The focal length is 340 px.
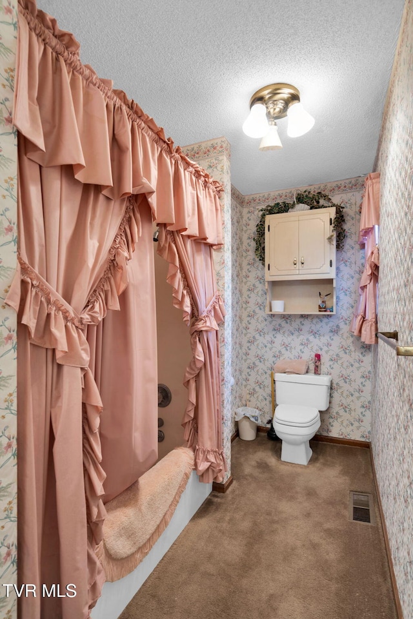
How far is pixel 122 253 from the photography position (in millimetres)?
1452

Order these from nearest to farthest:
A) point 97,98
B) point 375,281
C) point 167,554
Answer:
point 97,98 < point 167,554 < point 375,281

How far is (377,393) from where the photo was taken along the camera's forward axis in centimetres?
259

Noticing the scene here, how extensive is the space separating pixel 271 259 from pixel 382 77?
5.97ft

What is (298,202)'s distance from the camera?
3.53 meters

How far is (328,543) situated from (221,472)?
759 mm

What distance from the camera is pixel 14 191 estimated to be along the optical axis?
97cm

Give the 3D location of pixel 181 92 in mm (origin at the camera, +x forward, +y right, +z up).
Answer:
(2027, -152, 1299)

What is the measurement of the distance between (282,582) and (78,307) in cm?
171

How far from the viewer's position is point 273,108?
207 cm

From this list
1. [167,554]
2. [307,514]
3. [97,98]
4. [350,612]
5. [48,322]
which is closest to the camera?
[48,322]

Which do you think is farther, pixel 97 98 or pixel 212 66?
pixel 212 66

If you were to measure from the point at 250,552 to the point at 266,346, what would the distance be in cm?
213

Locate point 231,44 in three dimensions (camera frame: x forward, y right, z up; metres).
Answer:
(1.65, 0.12, 1.29)

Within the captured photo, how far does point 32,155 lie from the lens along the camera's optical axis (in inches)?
41.8

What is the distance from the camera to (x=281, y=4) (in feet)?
4.71

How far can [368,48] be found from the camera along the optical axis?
1676mm

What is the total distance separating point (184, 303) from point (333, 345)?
6.74ft

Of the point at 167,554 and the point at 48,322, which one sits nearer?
the point at 48,322

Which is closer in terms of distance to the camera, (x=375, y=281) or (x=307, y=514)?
(x=307, y=514)

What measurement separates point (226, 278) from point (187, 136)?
1.12m

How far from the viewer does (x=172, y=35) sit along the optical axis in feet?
5.27

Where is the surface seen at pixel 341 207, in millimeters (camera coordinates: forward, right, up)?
(3381, 1349, 1014)
